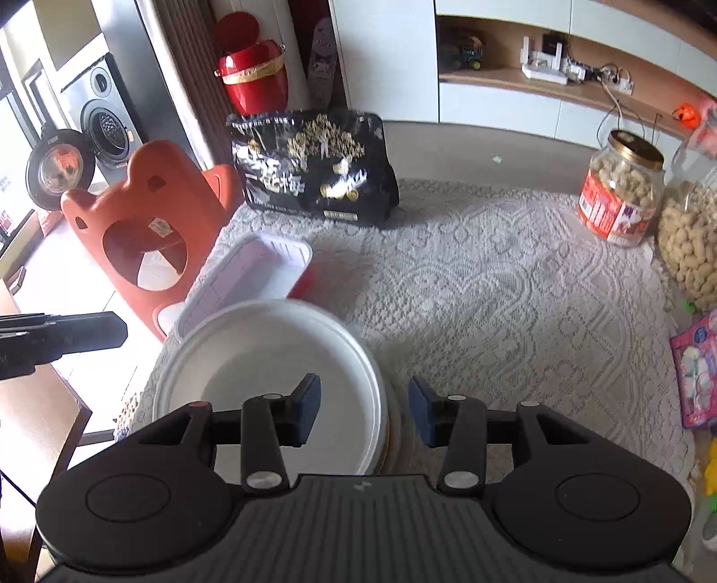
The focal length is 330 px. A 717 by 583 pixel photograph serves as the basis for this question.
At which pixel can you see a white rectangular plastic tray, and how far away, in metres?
(255, 270), 0.425 metres

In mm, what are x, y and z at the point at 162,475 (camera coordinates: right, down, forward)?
(-39, 34, 50)

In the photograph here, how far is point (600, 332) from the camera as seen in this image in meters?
0.309

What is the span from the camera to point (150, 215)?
504mm

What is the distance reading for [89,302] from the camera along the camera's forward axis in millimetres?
1080

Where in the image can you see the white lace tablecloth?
[493, 292]

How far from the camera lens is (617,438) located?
24.0 centimetres

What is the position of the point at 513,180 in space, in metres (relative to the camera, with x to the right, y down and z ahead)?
(0.580, -0.466, 1.138)

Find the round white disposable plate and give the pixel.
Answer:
[269, 354]

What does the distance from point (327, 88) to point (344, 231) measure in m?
1.567

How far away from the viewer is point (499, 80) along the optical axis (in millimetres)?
1180

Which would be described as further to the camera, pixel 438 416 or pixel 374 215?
pixel 374 215

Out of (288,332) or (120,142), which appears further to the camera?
(120,142)

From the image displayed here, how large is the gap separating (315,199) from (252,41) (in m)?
1.210

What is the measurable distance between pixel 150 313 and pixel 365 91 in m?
1.359

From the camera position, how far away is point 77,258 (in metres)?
1.309

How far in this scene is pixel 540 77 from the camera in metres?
1.183

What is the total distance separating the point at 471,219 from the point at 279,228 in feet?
0.894

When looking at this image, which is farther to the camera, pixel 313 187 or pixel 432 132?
pixel 432 132

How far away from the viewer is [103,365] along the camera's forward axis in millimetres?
889
